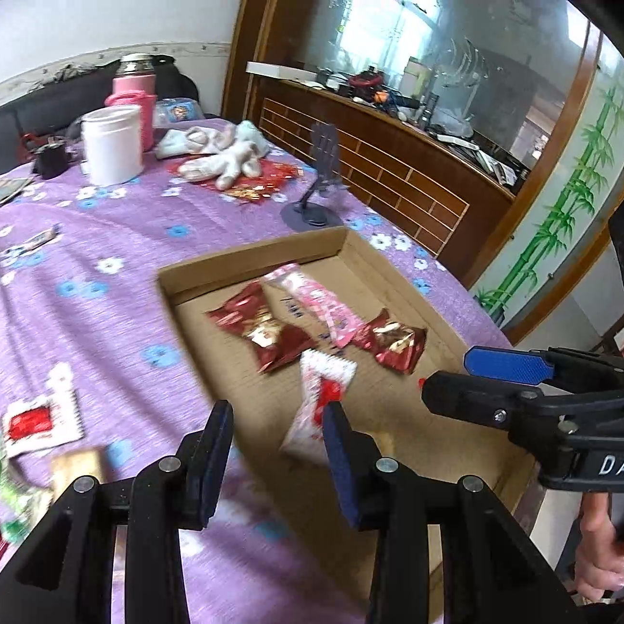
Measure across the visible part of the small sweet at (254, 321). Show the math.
True size ≈ 6.8 cm
Edge pixels: (232, 297), (291, 361)
Size in pixels = sqrt((291 - 232)^2 + (361 - 297)^2) = 87 px
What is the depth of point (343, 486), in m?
0.079
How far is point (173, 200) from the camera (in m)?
0.324
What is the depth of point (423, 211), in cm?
79.1
